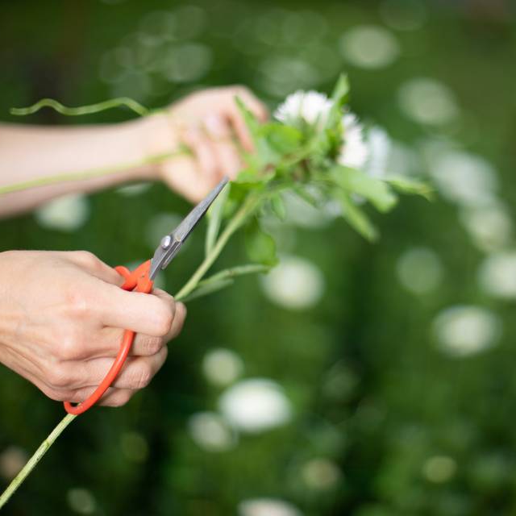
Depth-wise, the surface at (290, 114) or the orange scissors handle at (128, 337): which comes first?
The orange scissors handle at (128, 337) is the nearer one.

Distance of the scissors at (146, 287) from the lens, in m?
Roughly 0.503 m.

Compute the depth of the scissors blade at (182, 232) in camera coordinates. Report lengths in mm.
About 524 mm.

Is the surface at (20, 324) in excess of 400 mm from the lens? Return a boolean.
true

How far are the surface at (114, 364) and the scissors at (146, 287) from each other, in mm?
Estimated: 47 mm.

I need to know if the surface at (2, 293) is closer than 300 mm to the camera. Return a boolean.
false

